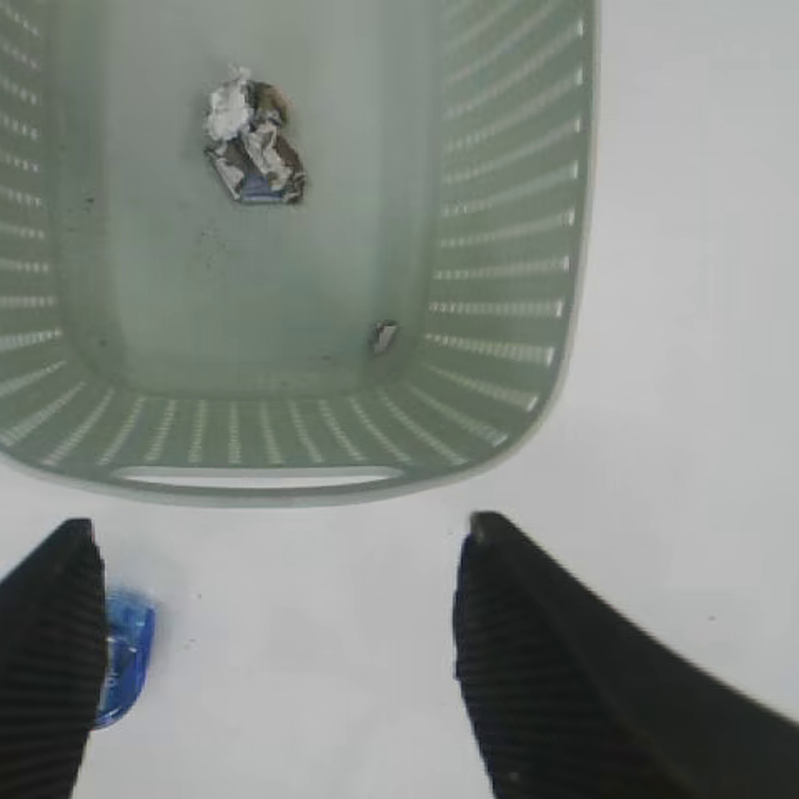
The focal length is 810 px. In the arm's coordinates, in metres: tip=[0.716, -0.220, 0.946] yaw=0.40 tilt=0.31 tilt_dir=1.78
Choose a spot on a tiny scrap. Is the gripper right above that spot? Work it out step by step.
Tiny scrap: pixel (385, 338)
Where the gripper would land: (238, 386)
Offset right in the picture ≈ 0.050 m
Offset up in the picture ≈ 0.017 m
Picture right, in the arm's axes = (cos(yaw), sin(yaw)) = (cos(0.40), sin(0.40)) = (0.921, 0.389)
Picture up, in the arm's axes = (-sin(yaw), cos(yaw)) = (-0.389, 0.921)
Move = offset right * picture right + offset up * picture up = 0.050 * (0.921, 0.389) + 0.017 * (-0.389, 0.921) = (0.039, 0.035) m
Goal = tip + move = (0.716, -0.220) + (0.039, 0.035) = (0.755, -0.185) m
Length of the move = sqrt(0.039^2 + 0.035^2) = 0.052 m
Lined up (within 0.02 m)? 0.052 >= 0.02, so no
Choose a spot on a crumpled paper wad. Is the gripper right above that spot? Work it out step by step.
Crumpled paper wad: pixel (252, 140)
Where the gripper would land: (238, 386)
Offset right in the picture ≈ 0.004 m
Offset up in the picture ≈ 0.080 m
Picture right, in the arm's axes = (cos(yaw), sin(yaw)) = (cos(0.40), sin(0.40)) = (0.921, 0.389)
Picture up, in the arm's axes = (-sin(yaw), cos(yaw)) = (-0.389, 0.921)
Move = offset right * picture right + offset up * picture up = 0.004 * (0.921, 0.389) + 0.080 * (-0.389, 0.921) = (-0.027, 0.075) m
Goal = tip + move = (0.716, -0.220) + (-0.027, 0.075) = (0.689, -0.145) m
Length of the move = sqrt((-0.027)^2 + 0.075^2) = 0.080 m
Lined up (within 0.02 m)? 0.080 >= 0.02, so no
